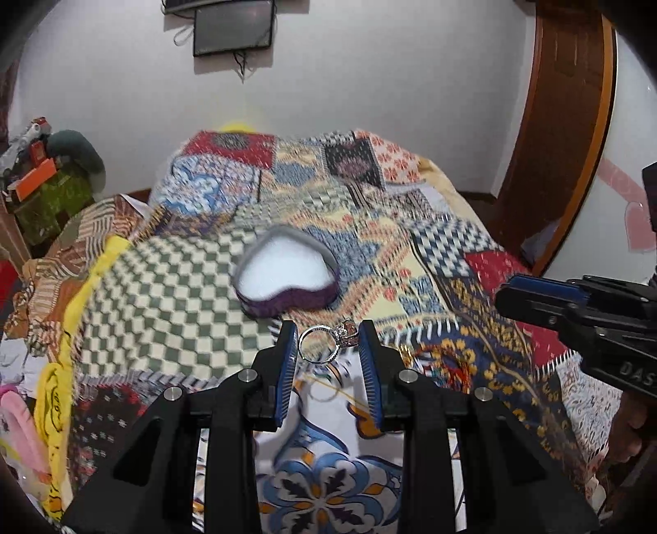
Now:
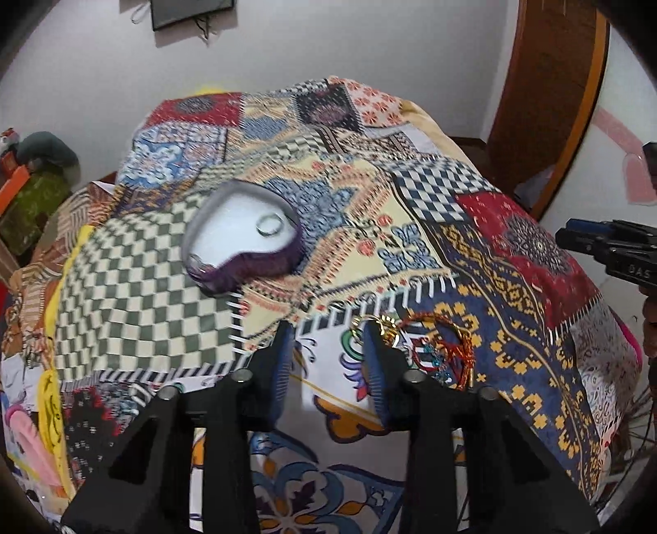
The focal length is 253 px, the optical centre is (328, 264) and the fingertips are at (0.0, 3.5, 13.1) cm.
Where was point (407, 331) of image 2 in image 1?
[419, 359]
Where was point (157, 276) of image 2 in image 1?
[202, 297]
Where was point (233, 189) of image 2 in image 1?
[279, 232]
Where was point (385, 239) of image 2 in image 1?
[405, 288]
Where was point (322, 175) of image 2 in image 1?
[352, 228]
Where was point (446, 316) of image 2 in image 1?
[450, 350]
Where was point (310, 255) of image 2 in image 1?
[342, 296]
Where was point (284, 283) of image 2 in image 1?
[320, 316]
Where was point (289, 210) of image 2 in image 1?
[329, 257]
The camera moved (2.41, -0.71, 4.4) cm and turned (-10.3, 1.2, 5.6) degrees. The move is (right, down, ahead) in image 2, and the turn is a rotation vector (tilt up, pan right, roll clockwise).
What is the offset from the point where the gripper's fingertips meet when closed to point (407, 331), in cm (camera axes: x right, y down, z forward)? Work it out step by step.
In image 1: (419, 359)
Lens distortion: too large to triangulate
Depth by eye ≈ 14.5 cm
Right of the camera ≈ 4.8 cm
Down from the camera ≈ 4.1 cm
From the fingertips = (right, down, depth) - fingertips = (4.8, 4.1, 14.5) - (0.0, 3.5, 13.1) = (4.8, 0.6, 1.4) cm
If I closed now, would that point be between the fingertips? maybe
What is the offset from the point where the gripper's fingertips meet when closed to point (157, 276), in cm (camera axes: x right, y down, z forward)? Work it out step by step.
In image 1: (202, 297)
Lens distortion: too large to triangulate
Depth by eye ≈ 19.3 cm
Right of the camera ≈ -15.8 cm
Down from the camera ≈ 1.1 cm
From the fingertips = (right, down, depth) - fingertips = (-15.8, 1.1, 19.3) - (0.0, 3.5, 13.1) = (-15.8, -2.4, 6.2) cm
If I closed now, would that point be between the fingertips? no
